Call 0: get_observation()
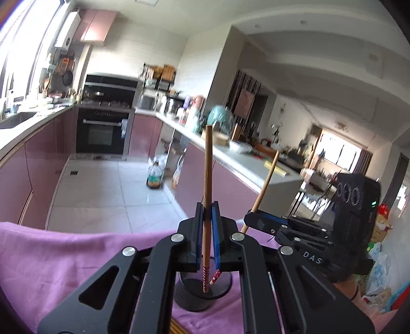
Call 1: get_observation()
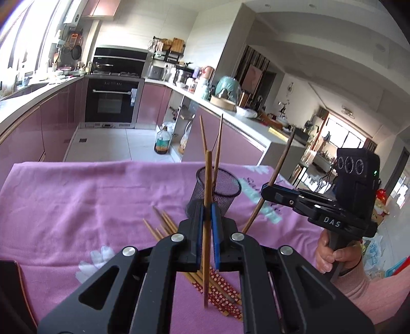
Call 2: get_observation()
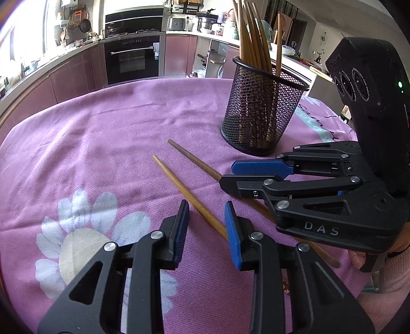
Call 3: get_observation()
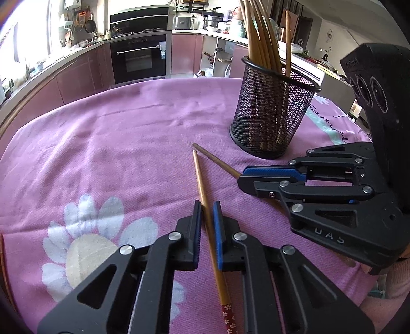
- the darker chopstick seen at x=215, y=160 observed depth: 0.16 metres
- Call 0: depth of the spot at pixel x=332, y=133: 4.14 metres
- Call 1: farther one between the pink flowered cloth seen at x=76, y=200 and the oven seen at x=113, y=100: the oven
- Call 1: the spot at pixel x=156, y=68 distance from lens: 1.88 metres
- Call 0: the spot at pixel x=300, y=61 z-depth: 1.58 metres
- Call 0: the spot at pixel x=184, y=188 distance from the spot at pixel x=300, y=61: 2.28 metres
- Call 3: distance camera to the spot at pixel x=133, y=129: 0.18 metres
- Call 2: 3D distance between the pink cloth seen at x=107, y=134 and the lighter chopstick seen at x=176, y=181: 0.11 metres
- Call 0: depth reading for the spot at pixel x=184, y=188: 1.34 metres
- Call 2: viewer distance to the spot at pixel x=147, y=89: 0.24 metres
